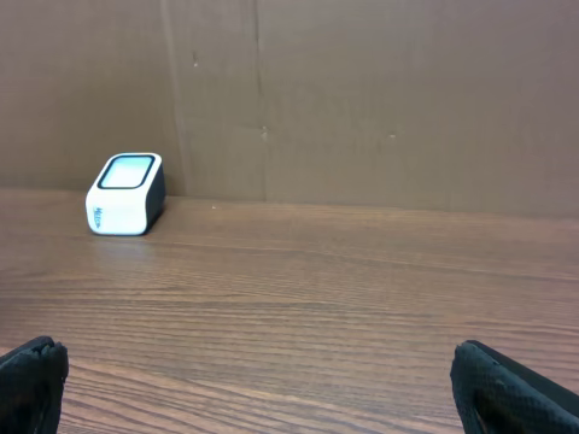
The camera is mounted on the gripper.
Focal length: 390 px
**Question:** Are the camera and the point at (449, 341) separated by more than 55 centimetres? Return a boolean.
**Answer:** false

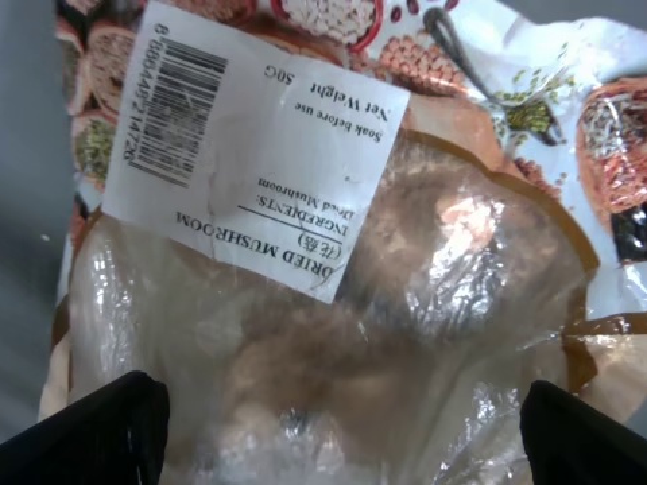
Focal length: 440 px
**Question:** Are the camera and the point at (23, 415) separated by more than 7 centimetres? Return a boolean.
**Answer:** true

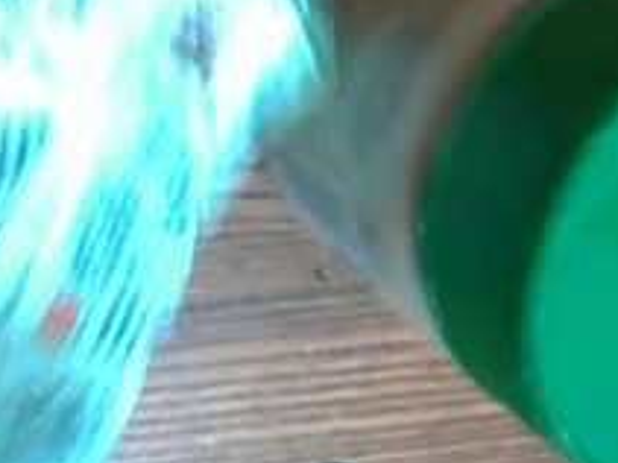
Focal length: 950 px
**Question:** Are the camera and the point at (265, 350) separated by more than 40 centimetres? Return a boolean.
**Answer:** false

